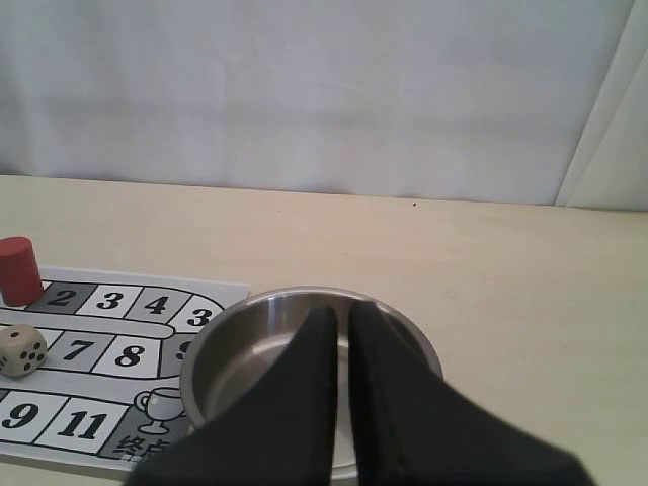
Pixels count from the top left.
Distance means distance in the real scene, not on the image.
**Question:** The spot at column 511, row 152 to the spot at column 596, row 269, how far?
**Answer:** 18.0cm.

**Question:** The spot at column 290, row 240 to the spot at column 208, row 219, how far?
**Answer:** 11.4cm.

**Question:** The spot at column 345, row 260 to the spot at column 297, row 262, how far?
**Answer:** 5.4cm.

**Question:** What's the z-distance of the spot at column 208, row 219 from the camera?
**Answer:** 62.4cm.

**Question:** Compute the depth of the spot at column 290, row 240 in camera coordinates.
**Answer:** 58.6cm.

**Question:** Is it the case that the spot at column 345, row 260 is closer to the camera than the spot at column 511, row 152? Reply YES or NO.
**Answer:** YES.

